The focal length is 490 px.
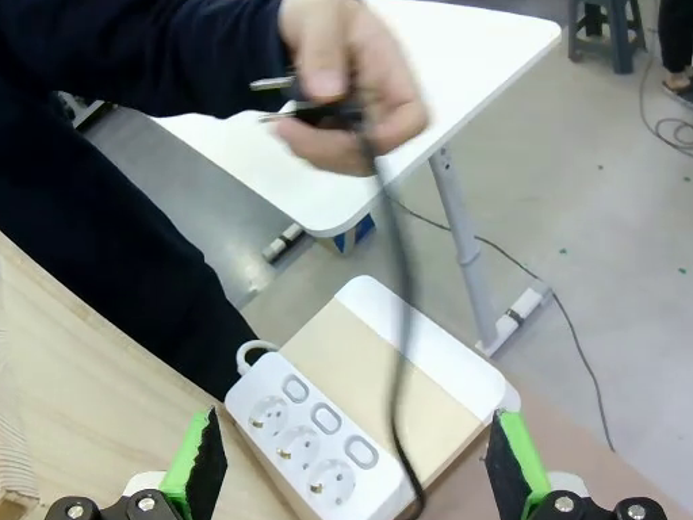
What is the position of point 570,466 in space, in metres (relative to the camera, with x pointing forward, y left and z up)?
(0.356, -0.190, -0.170)

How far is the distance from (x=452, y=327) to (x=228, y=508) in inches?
52.97

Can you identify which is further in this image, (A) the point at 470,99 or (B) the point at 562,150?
(B) the point at 562,150

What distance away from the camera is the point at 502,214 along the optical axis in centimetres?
174.1

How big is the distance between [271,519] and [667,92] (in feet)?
7.70

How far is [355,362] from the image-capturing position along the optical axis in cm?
44.4

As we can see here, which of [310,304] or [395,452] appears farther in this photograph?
[310,304]

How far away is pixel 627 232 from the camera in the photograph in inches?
58.73

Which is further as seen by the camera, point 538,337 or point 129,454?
point 538,337

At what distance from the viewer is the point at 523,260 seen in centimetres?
158.8

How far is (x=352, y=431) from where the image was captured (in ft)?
1.18

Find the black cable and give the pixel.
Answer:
(406, 316)

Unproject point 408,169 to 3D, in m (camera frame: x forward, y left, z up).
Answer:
(0.727, -0.093, 0.136)

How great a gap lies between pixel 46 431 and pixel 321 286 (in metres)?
1.68

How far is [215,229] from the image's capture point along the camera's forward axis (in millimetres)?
2366

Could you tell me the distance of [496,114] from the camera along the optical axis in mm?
2116

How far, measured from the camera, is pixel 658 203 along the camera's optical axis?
1510 mm

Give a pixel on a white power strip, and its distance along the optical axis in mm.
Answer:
(307, 440), 370 mm

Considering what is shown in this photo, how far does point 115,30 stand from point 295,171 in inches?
18.55
